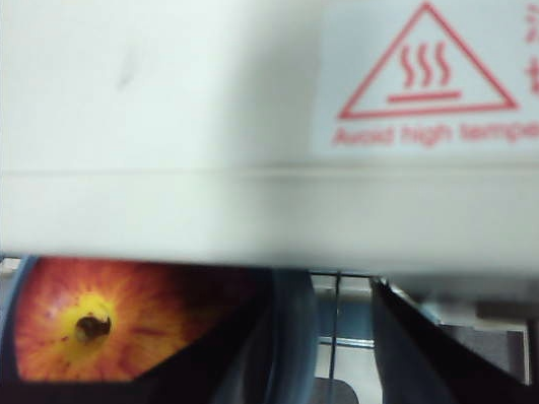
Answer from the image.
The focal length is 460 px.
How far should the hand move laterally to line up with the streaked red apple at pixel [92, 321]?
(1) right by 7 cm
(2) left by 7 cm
2

